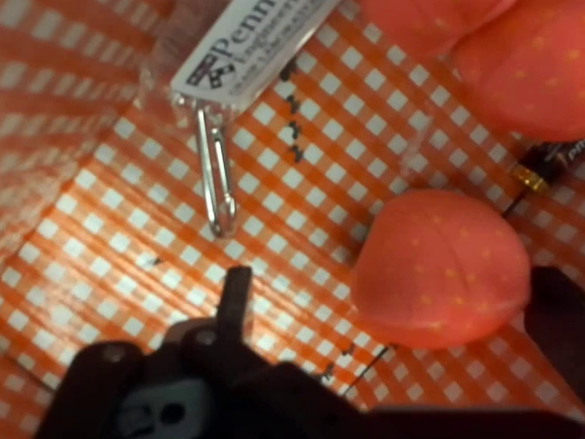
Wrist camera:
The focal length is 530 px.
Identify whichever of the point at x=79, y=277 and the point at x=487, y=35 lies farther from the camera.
The point at x=79, y=277

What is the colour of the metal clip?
Silver

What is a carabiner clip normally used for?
Attaching or hanging items

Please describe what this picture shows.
The picture shows rounded red-orange objects with small yellow specks, a clear labelled item with a metal clip, and dark gripper parts over an orange-and-white checked surface.

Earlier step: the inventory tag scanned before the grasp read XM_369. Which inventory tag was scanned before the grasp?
XM_369

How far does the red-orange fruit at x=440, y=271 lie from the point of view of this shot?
0.146 m

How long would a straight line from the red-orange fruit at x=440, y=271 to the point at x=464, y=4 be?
0.069 m

